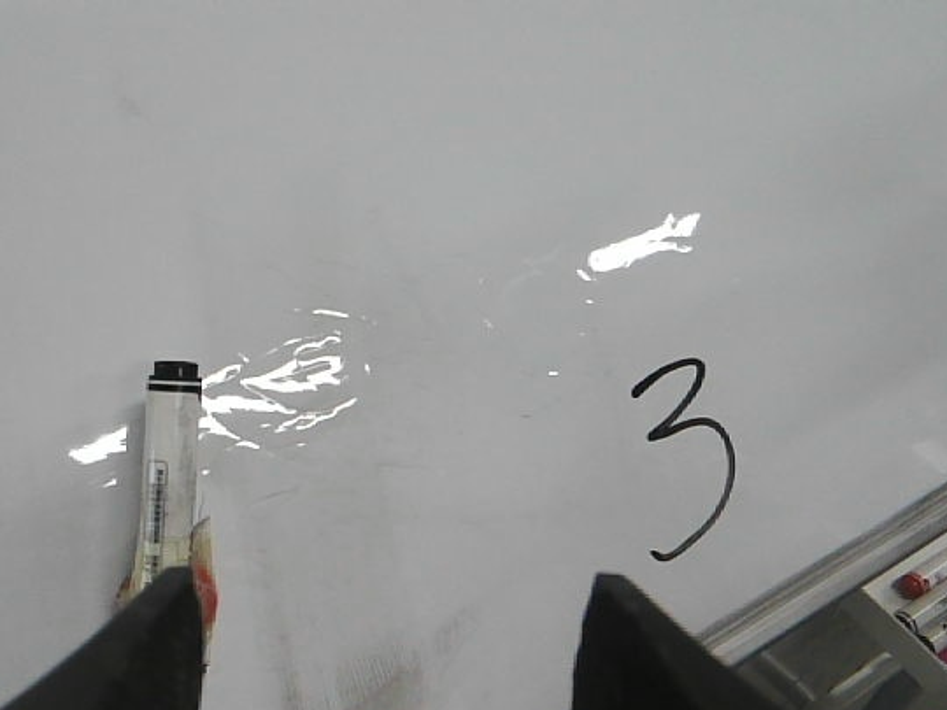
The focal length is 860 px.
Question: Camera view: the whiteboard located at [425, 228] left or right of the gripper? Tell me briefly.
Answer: Right, as far as I can tell.

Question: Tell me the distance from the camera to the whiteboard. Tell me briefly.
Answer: 31.1 centimetres.

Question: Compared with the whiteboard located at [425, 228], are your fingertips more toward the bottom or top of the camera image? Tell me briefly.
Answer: The fingertips are closer to the bottom edge than the whiteboard located at [425, 228].

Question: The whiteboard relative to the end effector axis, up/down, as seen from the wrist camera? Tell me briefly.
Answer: 1.6 centimetres up relative to the gripper axis.

